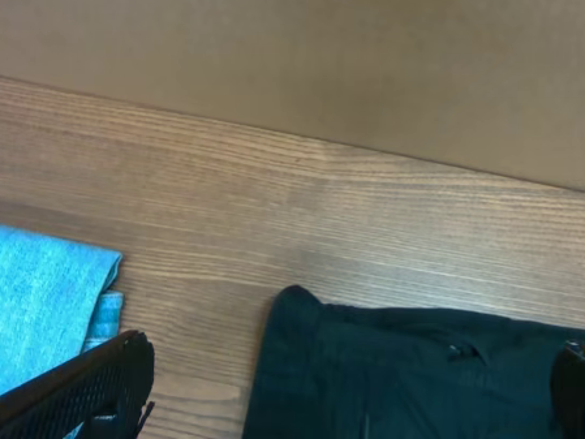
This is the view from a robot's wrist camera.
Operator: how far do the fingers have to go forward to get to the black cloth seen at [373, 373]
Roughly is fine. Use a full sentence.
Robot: The approach depth from the fingertips to the black cloth is about 193 mm.
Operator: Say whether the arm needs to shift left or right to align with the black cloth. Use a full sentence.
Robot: To center on the black cloth, the arm must translate right.
